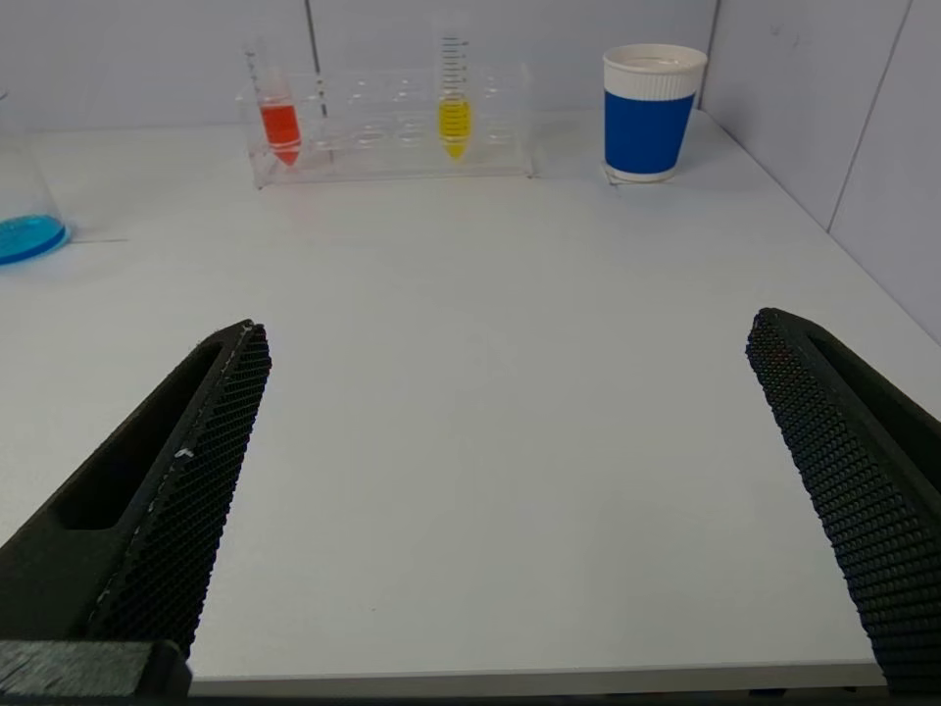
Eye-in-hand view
Not the length, the width: how wide is the blue-and-white paper cup at (653, 72), in millimeters?
The blue-and-white paper cup at (653, 72) has a width of 63 mm.
What's the biggest dimension of the blue-and-white paper cup at (653, 72), in millimeters?
The length of the blue-and-white paper cup at (653, 72) is about 107 mm.
How far back from the lens is the blue-and-white paper cup at (653, 72), in millimeters?
Seen from the camera, the blue-and-white paper cup at (653, 72) lies at a depth of 457 mm.
